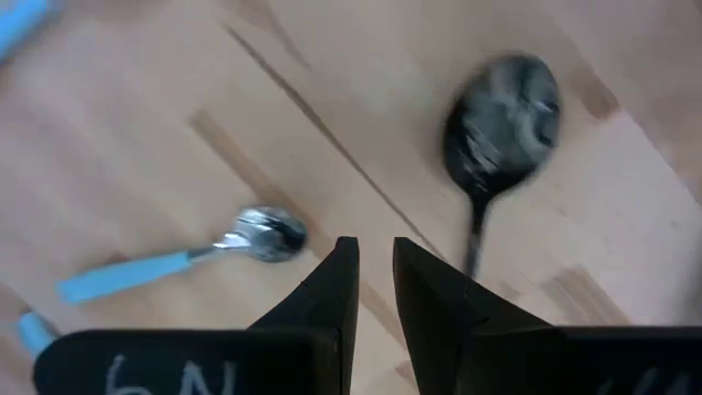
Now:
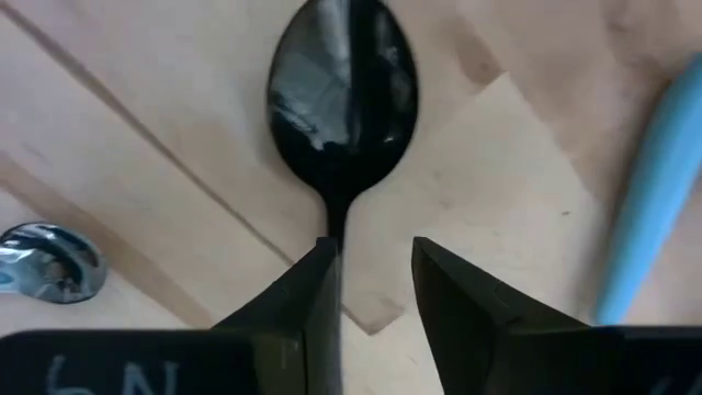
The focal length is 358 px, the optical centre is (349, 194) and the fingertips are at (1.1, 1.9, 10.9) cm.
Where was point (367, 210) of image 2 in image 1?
[500, 213]
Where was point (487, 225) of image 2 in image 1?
[598, 232]
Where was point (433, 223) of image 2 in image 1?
[552, 226]
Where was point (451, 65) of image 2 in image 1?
[576, 102]
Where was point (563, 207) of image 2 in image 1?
[672, 220]
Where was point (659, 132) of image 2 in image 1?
out of view
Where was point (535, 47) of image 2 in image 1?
[652, 90]
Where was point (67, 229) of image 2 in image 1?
[276, 211]
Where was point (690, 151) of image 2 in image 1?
out of view
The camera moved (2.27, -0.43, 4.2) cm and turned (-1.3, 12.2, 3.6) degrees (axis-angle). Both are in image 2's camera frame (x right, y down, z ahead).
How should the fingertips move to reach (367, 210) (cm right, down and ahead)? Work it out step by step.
Same point in image 1: (500, 213)
Lens distortion: small
Without the rotation = (500, 213) rotated by (1.3, -12.2, -3.6) degrees = (417, 197)
Parallax in x = 417 − 367 = 50 px
Pixels from centre = 417 − 349 = 68 px
Depth = (focal length × move right − pixels from centre × move ahead) ÷ parallax = (358 × 2.27 − 68 × 4.2) ÷ 50 = (812.66 − 285.6) ÷ 50 = 527.06 ÷ 50 = 10.5 cm
Right of the camera = (x − centre x) × depth ÷ focal length = (367 − 349) × 10.5 ÷ 358 = 0.5 cm
Down from the camera = (y − centre y) × depth ÷ focal length = (210 − 194) × 10.5 ÷ 358 = 0.5 cm
From the fingertips = (right, down, depth) − fingertips = (0.5, 0.5, 10.5) − (1.1, 1.9, 10.9) = (-0.6, -1.4, -0.4) cm
Between the fingers? maybe
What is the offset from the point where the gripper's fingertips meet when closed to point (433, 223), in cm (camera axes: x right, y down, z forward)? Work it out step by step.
Same point in image 1: (552, 226)
Lens distortion: small
Without the rotation = (552, 226) rotated by (1.3, -12.2, -3.6) degrees = (462, 206)
Parallax in x = 462 − 433 = 29 px
Pixels from centre = 462 − 349 = 113 px
Depth = (focal length × move right − pixels from centre × move ahead) ÷ parallax = (358 × 2.27 − 113 × 4.2) ÷ 29 = (812.66 − 474.6) ÷ 29 = 338.06 ÷ 29 = 11.7 cm
Right of the camera = (x − centre x) × depth ÷ focal length = (433 − 349) × 11.7 ÷ 358 = 2.7 cm
Down from the camera = (y − centre y) × depth ÷ focal length = (223 − 194) × 11.7 ÷ 358 = 0.9 cm
From the fingertips = (right, down, depth) − fingertips = (2.7, 0.9, 11.7) − (1.1, 1.9, 10.9) = (1.6, -1.0, 0.8) cm
Between the fingers? maybe
